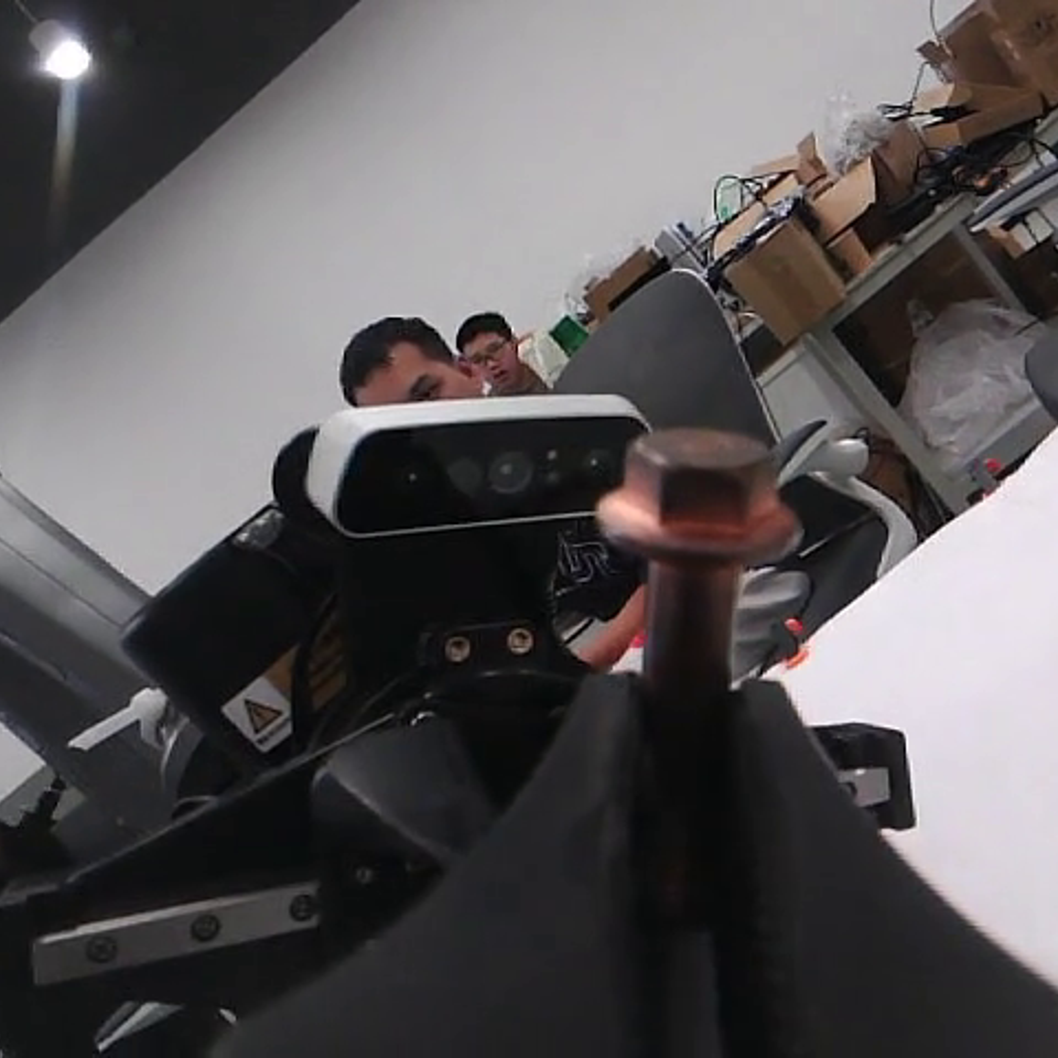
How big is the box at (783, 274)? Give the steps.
Physical span ~ 18.3 cm
Edges: (757, 244), (823, 319)
Span in pixels = sqrt((823 - 757)**2 + (319 - 244)**2) = 100 px
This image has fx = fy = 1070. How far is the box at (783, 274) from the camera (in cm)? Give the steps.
Distance from the camera = focal length * physical span / span in pixels = 1070 * 18.3 / 100 = 195.8 cm
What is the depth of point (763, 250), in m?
1.970
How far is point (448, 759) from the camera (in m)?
0.151
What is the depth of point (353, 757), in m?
0.150
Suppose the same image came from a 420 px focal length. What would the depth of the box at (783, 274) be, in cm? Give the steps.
Distance from the camera = focal length * physical span / span in pixels = 420 * 18.3 / 100 = 76.9 cm
